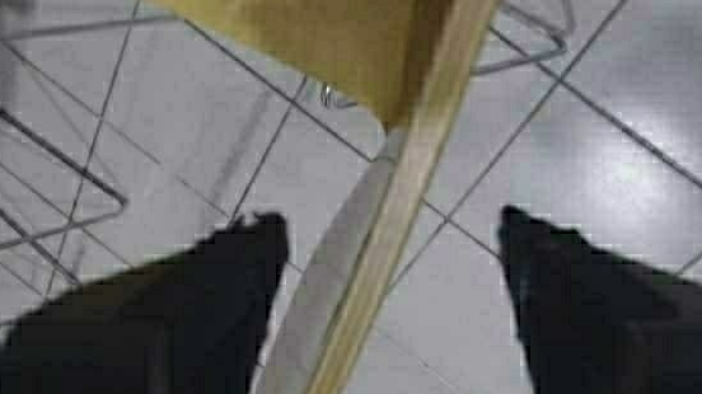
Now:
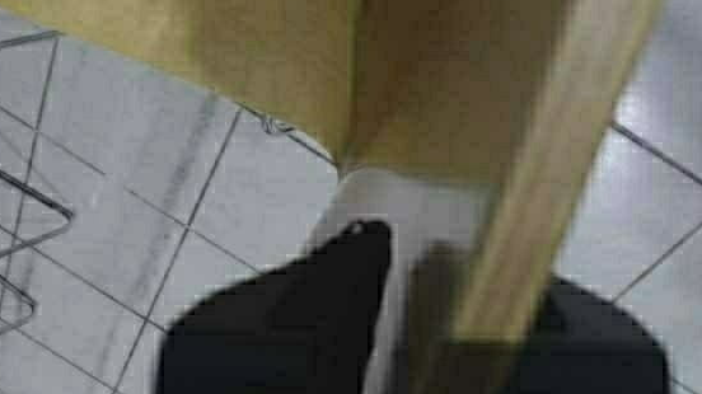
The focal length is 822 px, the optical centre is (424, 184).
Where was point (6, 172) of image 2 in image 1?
[67, 154]
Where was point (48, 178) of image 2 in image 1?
[109, 166]
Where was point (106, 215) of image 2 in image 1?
[157, 202]
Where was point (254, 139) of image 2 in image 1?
[303, 134]
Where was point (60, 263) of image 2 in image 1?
[109, 247]
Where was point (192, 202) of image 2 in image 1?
[238, 194]
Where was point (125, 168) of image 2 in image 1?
[179, 158]
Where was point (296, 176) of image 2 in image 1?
[338, 174]
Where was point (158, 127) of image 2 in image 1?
[213, 120]
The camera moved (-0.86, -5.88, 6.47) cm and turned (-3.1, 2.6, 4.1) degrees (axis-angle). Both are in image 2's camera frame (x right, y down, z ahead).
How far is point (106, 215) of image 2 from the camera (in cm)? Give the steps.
Match in image 1: (157, 202)
Lens distortion: small
Without the rotation = (157, 202) rotated by (3.1, -2.6, -4.1) degrees = (116, 178)
Disparity in y = 178 − 215 = -37 px
Pixels from centre = 178 − 184 = -6 px
Depth = (focal length × move down − pixels from centre × move ahead) / disparity = (822 × (-5.88) − (-6) × 6.47) / (-37) = (-4833.36 − (-38.82)) / (-37) = -4794.54 / (-37) = 129.6 cm
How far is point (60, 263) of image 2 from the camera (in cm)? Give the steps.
Match in image 1: (109, 247)
Lens distortion: small
Without the rotation = (109, 247) rotated by (3.1, -2.6, -4.1) degrees = (70, 227)
Disparity in y = 227 − 263 = -36 px
Pixels from centre = 227 − 184 = 43 px
Depth = (focal length × move down − pixels from centre × move ahead) / disparity = (822 × (-5.88) − 43 × 6.47) / (-36) = (-4833.36 − 278.21) / (-36) = -5111.57 / (-36) = 142.0 cm
